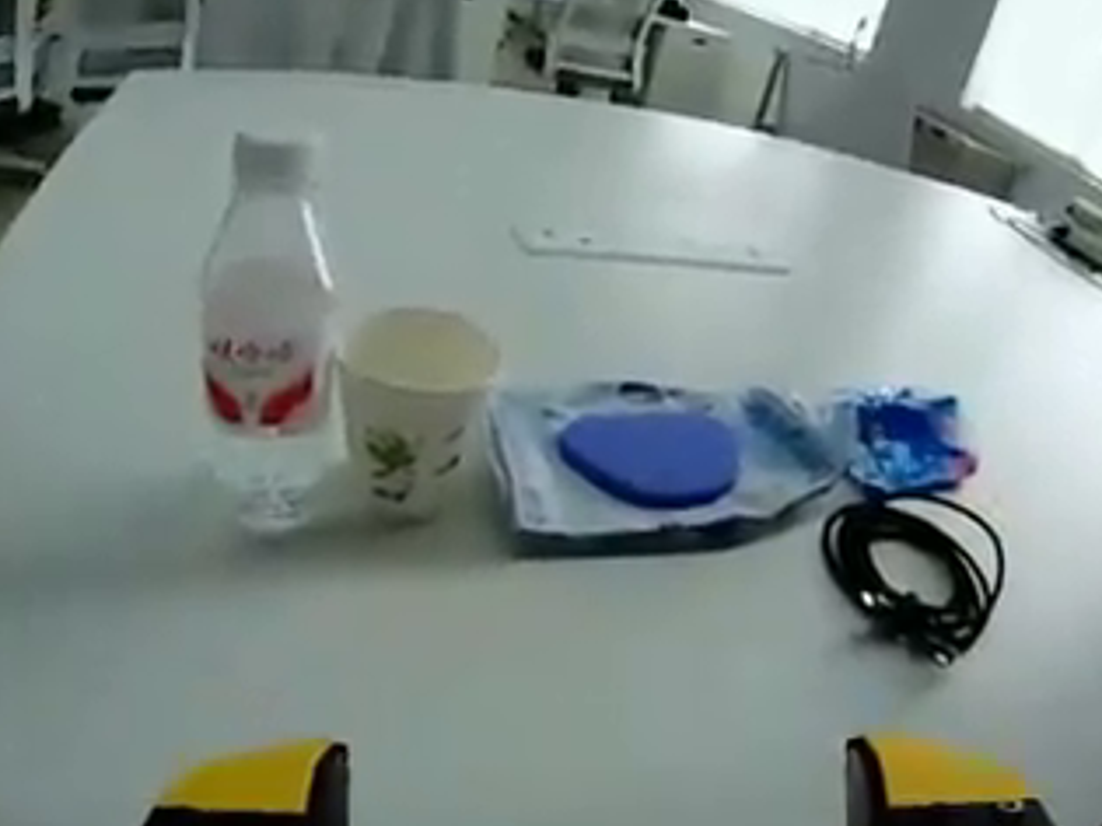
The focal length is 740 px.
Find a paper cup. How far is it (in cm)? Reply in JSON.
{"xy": [414, 411], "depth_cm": 29.5}
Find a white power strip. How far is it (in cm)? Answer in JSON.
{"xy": [655, 246], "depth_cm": 68.4}
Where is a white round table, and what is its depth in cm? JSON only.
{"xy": [509, 747], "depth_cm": 26.1}
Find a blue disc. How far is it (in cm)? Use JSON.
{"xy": [648, 456], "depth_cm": 40.5}
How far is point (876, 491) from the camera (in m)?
0.449
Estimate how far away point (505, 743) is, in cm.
26.2
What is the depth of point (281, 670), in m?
0.258
